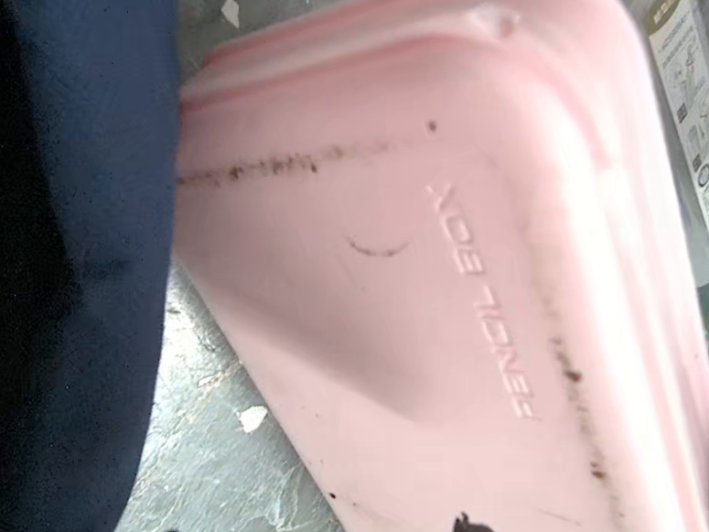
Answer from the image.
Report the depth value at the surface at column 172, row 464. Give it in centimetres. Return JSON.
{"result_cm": 15.3}
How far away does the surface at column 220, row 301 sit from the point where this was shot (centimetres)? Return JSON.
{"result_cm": 13.7}
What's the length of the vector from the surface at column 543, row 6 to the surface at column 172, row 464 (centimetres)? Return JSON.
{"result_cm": 13.1}
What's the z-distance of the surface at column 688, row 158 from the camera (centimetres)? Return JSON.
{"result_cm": 22.2}
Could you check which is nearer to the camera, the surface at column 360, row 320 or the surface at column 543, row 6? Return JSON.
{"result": "surface at column 543, row 6"}
